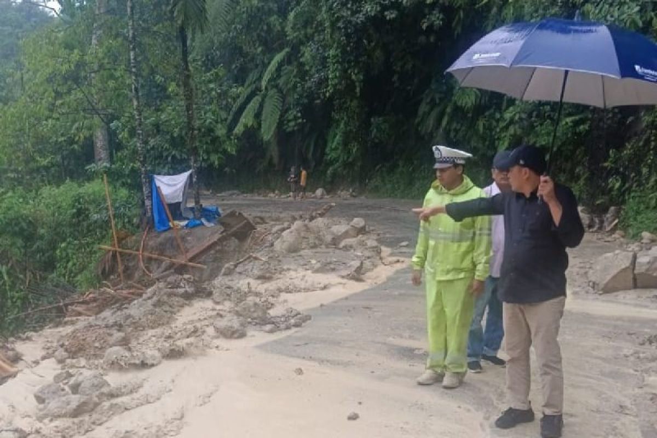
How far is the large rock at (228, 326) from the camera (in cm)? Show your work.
Edge pixels: (213, 328), (246, 328)
Actual span ≈ 32.7 cm
Span in the image = 246 - 213 = 33 px
Focal length ≈ 710 px
Depth = focal length × actual span / span in the image = 710 × 32.7 / 33 = 703.5 cm
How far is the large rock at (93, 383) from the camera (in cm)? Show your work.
Edge pixels: (77, 392), (107, 381)
Actual span ≈ 26.3 cm
Span in the image = √((107 - 77)² + (392 - 381)²) = 32 px
Depth = focal length × actual span / span in the image = 710 × 26.3 / 32 = 583.5 cm
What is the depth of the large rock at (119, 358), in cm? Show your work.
Edge pixels: (102, 357), (131, 357)
Actual span ≈ 25.6 cm
Span in the image = 131 - 102 = 29 px
Depth = focal length × actual span / span in the image = 710 × 25.6 / 29 = 626.8 cm
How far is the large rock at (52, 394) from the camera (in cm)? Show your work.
Edge pixels: (34, 399), (63, 386)
Actual span ≈ 25.7 cm
Span in the image = √((63 - 34)² + (399 - 386)²) = 32 px
Depth = focal length × actual span / span in the image = 710 × 25.7 / 32 = 570.2 cm
